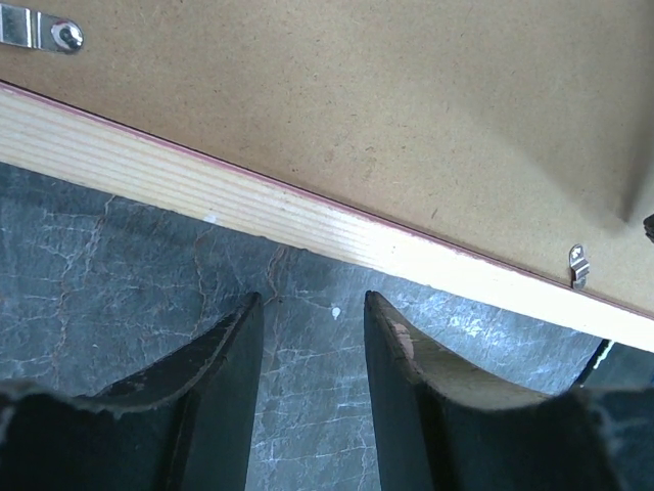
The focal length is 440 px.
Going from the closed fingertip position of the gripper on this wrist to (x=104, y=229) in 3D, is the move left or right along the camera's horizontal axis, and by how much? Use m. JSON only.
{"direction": "left", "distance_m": 0.059}

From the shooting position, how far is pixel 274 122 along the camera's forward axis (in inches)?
4.79

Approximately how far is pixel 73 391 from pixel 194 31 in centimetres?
11.4

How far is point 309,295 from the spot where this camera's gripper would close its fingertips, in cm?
1.0

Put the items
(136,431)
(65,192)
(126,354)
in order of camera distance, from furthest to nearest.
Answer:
(126,354)
(65,192)
(136,431)

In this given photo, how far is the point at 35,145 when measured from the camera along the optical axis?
9.5 centimetres

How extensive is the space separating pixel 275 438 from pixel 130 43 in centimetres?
14.8

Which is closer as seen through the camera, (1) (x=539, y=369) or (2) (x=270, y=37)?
(2) (x=270, y=37)

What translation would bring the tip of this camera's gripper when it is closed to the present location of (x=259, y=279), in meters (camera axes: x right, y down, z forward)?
(-0.018, -0.007, 0.000)

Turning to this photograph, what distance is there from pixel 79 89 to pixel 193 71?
1.06 inches

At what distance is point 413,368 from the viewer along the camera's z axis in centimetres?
8.4

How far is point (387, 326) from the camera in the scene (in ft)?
0.353

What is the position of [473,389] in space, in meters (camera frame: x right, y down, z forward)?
(0.023, 0.023, 0.071)

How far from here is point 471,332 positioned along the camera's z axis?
197mm

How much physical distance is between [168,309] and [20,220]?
0.048 m

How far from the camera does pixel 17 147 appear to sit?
9.4 cm

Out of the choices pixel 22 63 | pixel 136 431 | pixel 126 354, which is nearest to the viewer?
pixel 136 431

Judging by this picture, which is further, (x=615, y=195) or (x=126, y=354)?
(x=615, y=195)

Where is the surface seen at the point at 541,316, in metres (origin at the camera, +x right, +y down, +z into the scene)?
(0.086, 0.029, 0.178)

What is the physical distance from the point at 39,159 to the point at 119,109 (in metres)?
0.022

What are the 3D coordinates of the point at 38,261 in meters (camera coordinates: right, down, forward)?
(-0.081, 0.004, 0.121)

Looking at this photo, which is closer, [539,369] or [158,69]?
[158,69]

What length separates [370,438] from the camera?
198 millimetres

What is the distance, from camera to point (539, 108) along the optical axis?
0.504 ft

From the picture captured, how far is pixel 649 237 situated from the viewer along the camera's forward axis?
0.187m

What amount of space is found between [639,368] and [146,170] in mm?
287

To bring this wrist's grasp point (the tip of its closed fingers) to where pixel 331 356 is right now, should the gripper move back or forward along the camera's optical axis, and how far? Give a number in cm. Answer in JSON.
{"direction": "forward", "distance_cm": 2.3}
